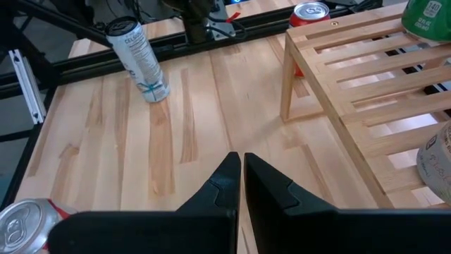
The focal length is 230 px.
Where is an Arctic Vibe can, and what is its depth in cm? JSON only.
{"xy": [125, 36], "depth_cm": 34.5}
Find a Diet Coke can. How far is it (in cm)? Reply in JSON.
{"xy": [30, 217], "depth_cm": 22.9}
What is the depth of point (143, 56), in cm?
38.2
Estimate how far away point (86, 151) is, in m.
0.419
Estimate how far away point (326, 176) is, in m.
0.332
